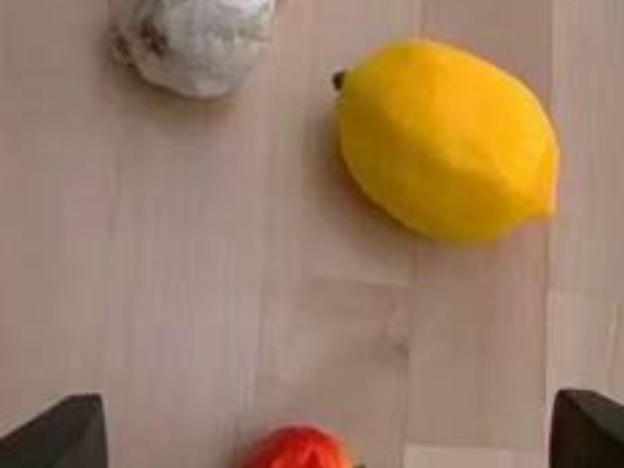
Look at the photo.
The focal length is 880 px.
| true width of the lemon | 6cm |
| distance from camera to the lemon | 24cm |
